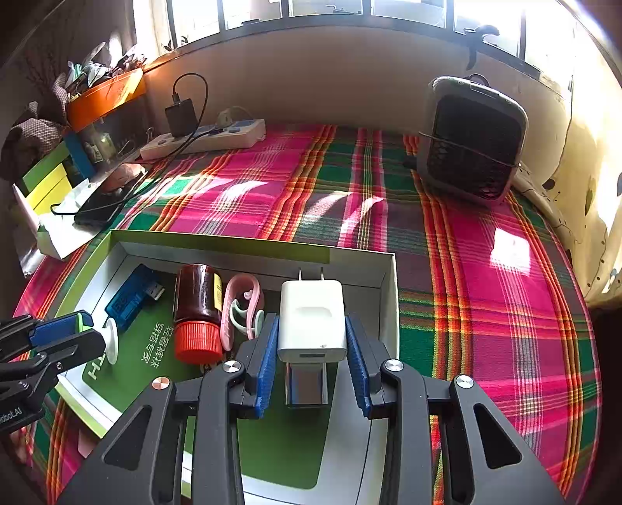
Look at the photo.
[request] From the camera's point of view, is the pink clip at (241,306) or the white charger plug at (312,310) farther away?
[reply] Comparing the pink clip at (241,306) and the white charger plug at (312,310), the more distant object is the pink clip.
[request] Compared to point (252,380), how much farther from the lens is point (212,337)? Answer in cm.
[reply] Depth-wise, point (212,337) exceeds point (252,380) by 4.2 cm.
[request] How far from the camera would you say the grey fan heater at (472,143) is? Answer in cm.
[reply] From the lens, the grey fan heater at (472,143) is about 17.6 cm away.
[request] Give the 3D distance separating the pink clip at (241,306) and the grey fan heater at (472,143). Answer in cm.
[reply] Going straight from the pink clip at (241,306) to the grey fan heater at (472,143) covers 25.4 cm.
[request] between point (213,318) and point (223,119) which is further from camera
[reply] Comparing point (213,318) with point (223,119), the object at greater depth is point (223,119).
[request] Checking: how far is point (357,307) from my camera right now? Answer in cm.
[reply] The estimated depth of point (357,307) from the camera is 14.9 cm.
